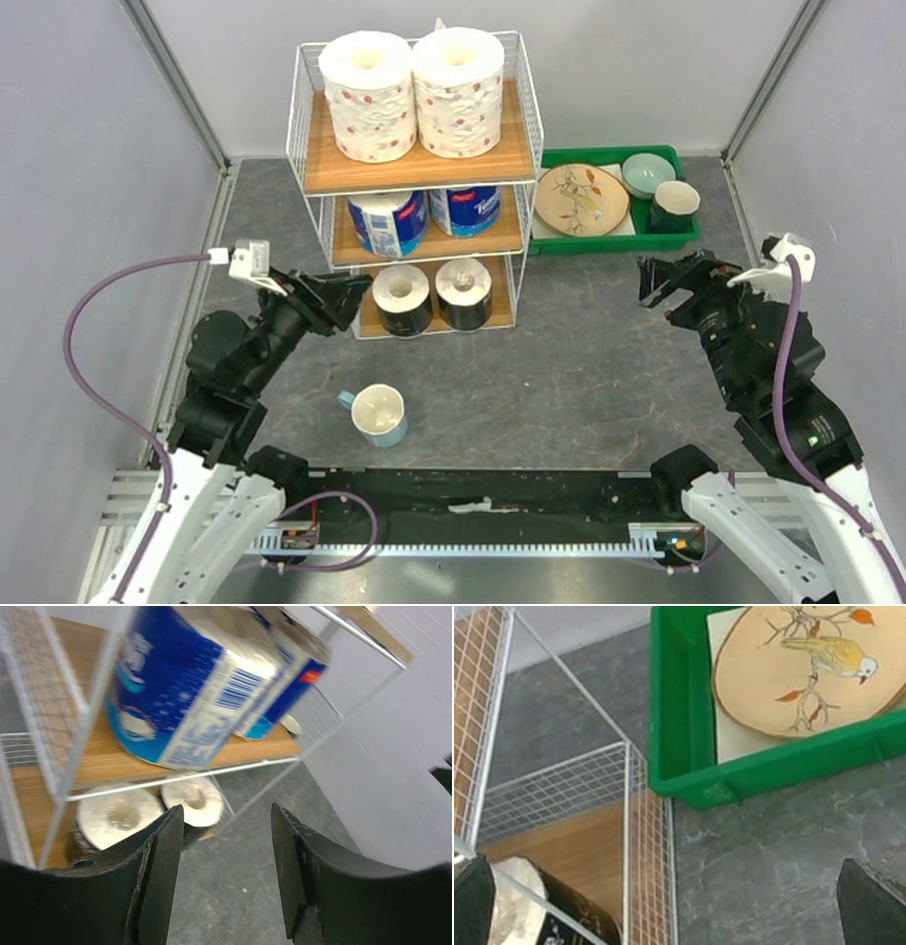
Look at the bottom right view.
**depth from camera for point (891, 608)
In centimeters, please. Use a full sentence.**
Point (891, 608) appears at a camera distance of 58.4 cm.

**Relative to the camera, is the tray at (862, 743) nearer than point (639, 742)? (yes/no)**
Yes.

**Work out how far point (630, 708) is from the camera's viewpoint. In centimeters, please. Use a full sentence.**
From the lens, point (630, 708) is about 71.3 cm away.

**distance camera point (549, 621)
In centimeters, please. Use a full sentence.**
The distance between the lens and point (549, 621) is 82.1 cm.

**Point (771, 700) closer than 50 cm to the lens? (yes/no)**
No.

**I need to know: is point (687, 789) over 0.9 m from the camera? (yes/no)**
No.

